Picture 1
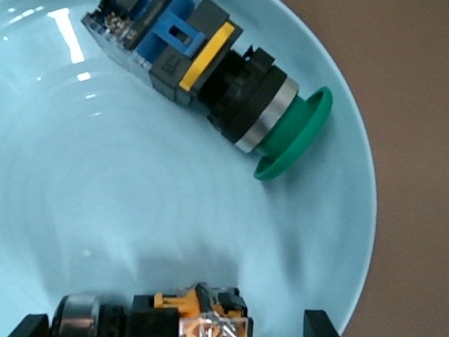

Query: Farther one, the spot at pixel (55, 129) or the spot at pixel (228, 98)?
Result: the spot at pixel (55, 129)
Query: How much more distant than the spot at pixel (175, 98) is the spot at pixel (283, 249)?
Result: 23 mm
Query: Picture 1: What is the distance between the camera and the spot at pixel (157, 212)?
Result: 166 mm
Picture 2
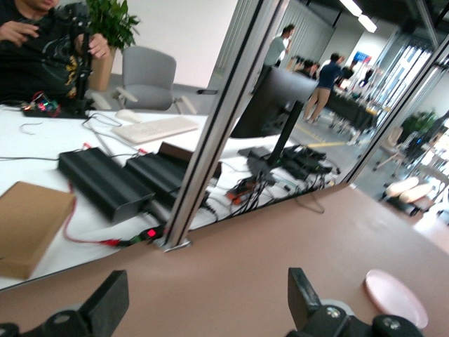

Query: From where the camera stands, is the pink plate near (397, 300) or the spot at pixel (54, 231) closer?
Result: the spot at pixel (54, 231)
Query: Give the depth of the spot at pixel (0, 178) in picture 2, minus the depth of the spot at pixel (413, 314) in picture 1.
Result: 446 mm
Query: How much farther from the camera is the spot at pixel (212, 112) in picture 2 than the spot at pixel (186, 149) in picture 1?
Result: 310 mm
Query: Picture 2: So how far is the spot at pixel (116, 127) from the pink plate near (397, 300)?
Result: 1095 mm
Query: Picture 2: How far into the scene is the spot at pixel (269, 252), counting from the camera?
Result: 773 mm
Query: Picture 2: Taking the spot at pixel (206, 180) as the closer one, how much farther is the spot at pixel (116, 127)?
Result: 485 mm
